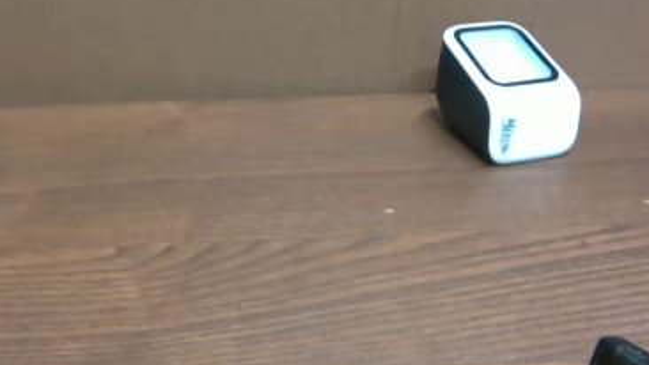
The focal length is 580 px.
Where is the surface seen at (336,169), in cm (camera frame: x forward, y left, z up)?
(49.6, -0.9, 1.2)

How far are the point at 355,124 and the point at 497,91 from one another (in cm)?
14.1

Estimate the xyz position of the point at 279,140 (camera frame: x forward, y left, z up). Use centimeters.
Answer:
(53.9, 4.3, 3.9)

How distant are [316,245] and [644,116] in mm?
404

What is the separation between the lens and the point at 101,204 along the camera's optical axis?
1.431 ft

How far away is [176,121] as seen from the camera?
0.57m

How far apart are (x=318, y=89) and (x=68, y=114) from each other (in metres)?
0.27

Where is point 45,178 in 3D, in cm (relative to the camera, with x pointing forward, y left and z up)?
(46.6, 23.6, 0.4)

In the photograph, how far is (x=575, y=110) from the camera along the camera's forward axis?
0.51m

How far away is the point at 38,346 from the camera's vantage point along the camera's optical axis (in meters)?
0.31

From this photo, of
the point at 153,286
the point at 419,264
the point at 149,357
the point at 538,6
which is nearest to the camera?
the point at 149,357

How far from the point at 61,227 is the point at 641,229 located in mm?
423

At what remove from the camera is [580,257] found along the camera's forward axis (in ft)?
1.33

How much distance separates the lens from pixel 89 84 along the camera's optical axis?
0.61m

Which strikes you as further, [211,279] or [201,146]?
[201,146]

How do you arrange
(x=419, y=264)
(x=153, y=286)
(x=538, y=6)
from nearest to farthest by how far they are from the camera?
(x=153, y=286)
(x=419, y=264)
(x=538, y=6)

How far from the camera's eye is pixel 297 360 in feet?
1.04

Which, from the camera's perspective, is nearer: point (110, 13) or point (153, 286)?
point (153, 286)

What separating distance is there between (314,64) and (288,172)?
7.35 inches

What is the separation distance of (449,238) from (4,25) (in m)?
0.50

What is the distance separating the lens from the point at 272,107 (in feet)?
1.98

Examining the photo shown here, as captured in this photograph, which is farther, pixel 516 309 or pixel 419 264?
pixel 419 264

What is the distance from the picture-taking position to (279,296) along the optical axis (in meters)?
0.36
